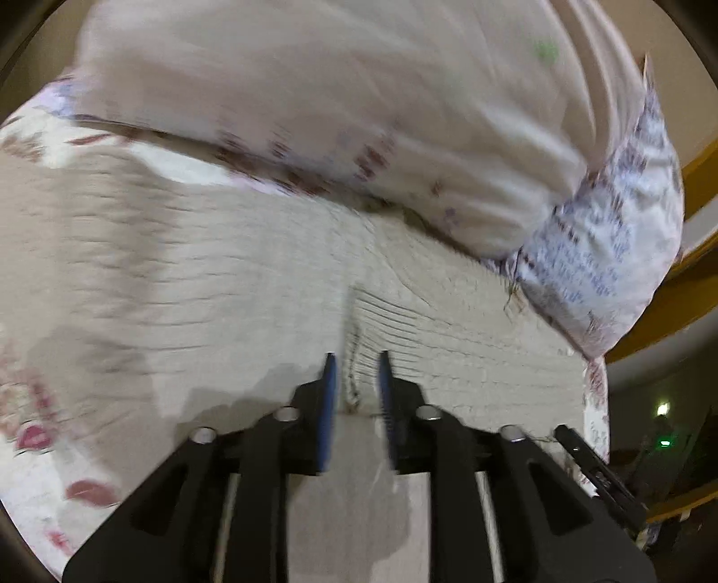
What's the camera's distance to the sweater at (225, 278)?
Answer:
Roughly 132 mm
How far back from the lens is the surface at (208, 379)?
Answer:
Roughly 107 mm
